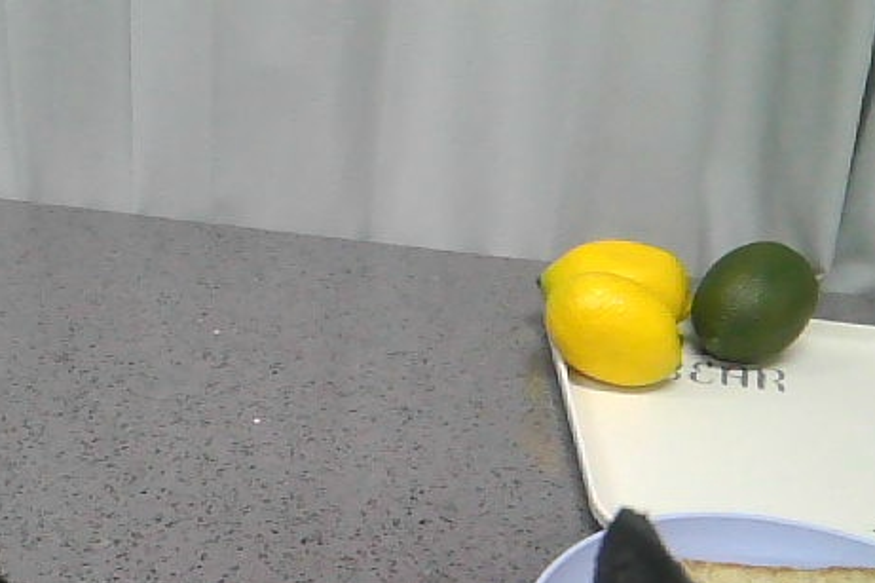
Which way should the gripper drift, left or right, to bump into the green lime? -> Right
Of the two sideways gaps around the green lime, is the gap to the left border the smaller one? -> No
